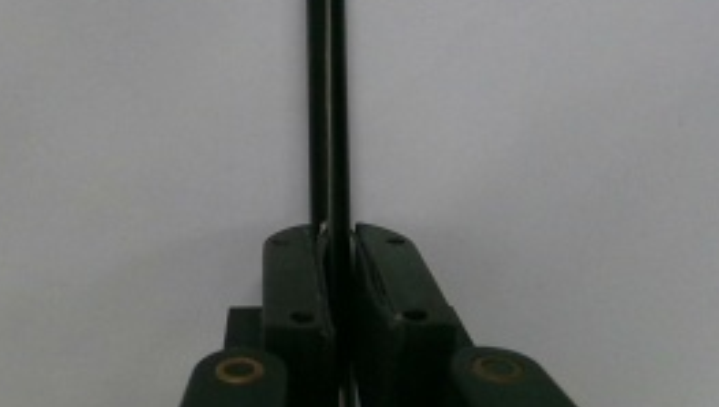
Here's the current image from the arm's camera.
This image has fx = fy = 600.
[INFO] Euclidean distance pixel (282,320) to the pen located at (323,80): 2.2 inches
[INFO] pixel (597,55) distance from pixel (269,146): 2.6 inches
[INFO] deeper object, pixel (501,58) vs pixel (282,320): pixel (501,58)
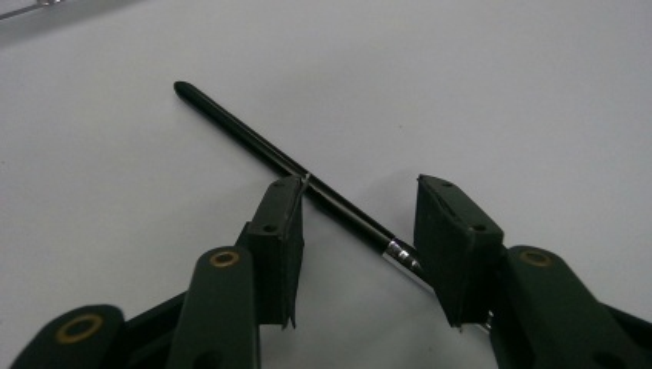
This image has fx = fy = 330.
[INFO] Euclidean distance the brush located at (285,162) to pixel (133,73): 3.2 inches
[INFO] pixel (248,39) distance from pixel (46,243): 4.2 inches
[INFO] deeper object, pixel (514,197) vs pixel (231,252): pixel (514,197)
